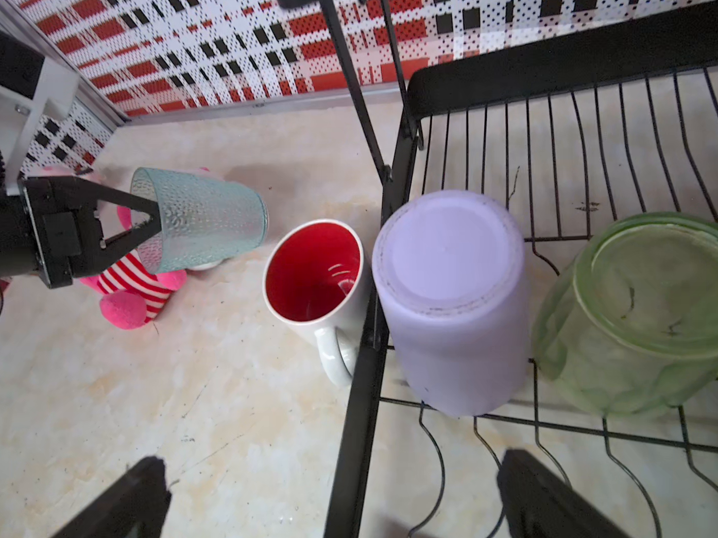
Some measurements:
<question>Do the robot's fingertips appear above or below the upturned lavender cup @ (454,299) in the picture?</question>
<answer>below</answer>
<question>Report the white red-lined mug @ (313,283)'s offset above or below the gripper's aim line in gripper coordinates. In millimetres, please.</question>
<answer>down: 48</answer>
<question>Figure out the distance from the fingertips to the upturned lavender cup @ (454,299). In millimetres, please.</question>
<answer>78</answer>
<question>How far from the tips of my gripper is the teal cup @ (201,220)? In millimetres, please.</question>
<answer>273</answer>
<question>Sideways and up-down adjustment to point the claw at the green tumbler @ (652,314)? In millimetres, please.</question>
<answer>right: 135, then up: 13</answer>
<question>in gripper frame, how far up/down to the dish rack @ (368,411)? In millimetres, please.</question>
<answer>down: 84</answer>
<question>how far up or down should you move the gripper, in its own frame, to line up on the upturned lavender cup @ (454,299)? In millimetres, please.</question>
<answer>up: 23</answer>
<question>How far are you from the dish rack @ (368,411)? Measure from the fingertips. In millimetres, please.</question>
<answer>139</answer>
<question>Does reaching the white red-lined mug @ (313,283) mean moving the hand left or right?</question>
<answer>left</answer>
